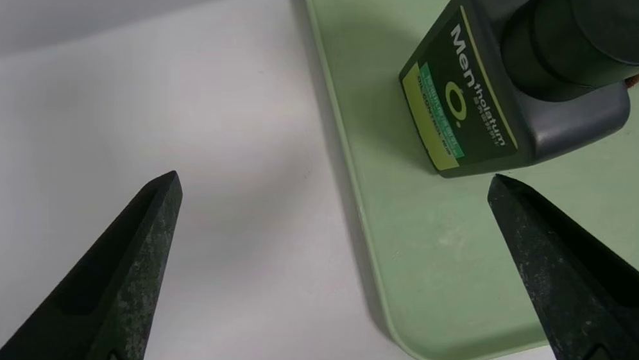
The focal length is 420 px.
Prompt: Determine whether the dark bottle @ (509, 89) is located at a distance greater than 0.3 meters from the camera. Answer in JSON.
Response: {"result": false}

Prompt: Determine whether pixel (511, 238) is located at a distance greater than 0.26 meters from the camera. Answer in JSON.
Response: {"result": false}

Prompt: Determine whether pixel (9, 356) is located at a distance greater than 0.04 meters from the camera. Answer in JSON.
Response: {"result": true}

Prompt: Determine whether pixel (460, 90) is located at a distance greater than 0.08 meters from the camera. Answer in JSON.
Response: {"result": true}

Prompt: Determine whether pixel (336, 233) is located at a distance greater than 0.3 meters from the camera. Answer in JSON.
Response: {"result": false}

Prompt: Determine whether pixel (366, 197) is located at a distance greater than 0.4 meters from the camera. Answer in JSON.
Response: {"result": false}

